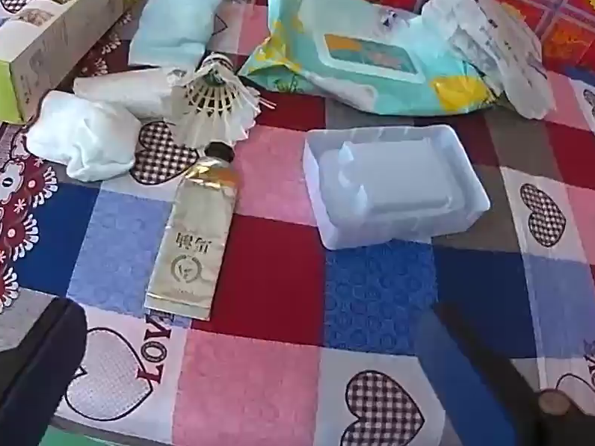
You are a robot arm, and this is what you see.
**Question:** If the green carton near (50,36) were slid sideways to the farther side edge of the photo, which edge would it reach, right or left?
**Answer:** Right

**Question:** Rotate this image 180 degrees: would the shuttlecock then appear higher than the gold tube?
**Answer:** No

